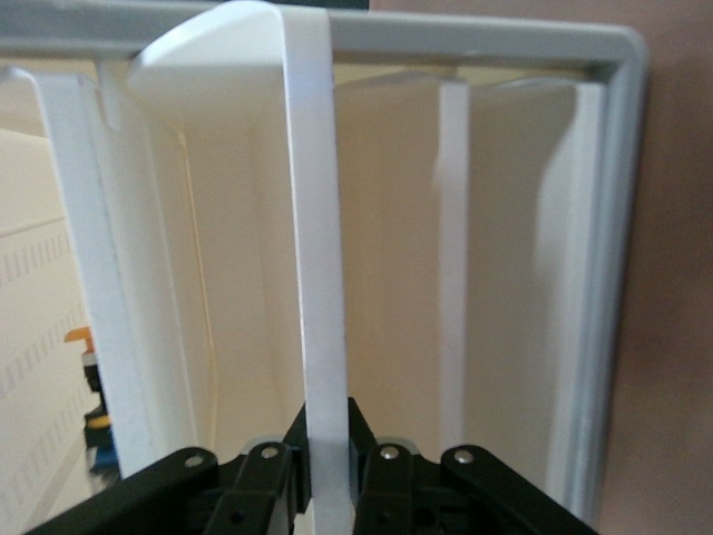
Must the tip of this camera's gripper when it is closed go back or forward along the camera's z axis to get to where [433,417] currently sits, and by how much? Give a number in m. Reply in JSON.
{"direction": "forward", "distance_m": 0.045}

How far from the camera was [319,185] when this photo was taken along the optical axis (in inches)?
4.34

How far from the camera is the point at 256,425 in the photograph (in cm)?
39.4

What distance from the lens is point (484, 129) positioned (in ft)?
0.839

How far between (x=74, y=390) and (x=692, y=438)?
330 mm

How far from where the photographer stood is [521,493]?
10.2 cm

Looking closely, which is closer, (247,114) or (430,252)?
(430,252)

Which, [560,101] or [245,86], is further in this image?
[560,101]

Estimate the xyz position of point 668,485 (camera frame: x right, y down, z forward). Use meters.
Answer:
(0.141, 0.097, 0.196)

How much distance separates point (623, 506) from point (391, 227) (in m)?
0.189

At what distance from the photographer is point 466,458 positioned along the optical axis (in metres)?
0.113

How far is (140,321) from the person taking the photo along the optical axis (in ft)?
0.520

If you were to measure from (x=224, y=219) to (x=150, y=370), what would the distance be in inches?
10.99

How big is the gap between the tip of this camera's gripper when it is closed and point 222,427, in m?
0.251

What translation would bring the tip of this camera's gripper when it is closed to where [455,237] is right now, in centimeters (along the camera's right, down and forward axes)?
(5.1, -7.7, 1.9)

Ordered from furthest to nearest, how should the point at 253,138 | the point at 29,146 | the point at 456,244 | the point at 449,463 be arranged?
the point at 253,138
the point at 29,146
the point at 456,244
the point at 449,463

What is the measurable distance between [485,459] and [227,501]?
66mm

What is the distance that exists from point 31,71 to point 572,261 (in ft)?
0.721

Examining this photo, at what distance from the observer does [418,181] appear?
20.0 centimetres

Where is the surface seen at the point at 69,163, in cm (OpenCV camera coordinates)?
(-8.8, -3.3, 13.0)

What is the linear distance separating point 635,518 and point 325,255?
0.220 m

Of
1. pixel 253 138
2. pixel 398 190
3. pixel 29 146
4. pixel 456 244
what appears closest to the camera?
pixel 456 244

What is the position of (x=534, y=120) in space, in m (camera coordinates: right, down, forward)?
(0.088, -0.076, 0.216)

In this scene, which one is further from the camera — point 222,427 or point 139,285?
point 222,427

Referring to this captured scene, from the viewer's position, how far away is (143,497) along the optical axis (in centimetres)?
9.7

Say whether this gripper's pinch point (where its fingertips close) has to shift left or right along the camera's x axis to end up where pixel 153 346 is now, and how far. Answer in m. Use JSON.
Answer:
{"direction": "left", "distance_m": 0.073}

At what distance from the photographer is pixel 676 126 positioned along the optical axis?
17.7cm
